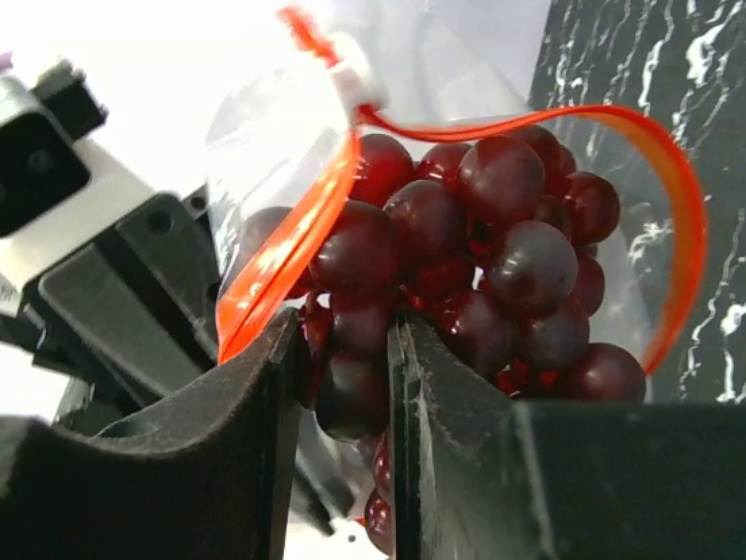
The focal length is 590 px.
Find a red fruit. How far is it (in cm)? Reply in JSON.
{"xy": [499, 171], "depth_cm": 13.8}
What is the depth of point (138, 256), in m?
0.195
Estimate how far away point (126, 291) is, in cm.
19.0
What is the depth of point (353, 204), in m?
0.137
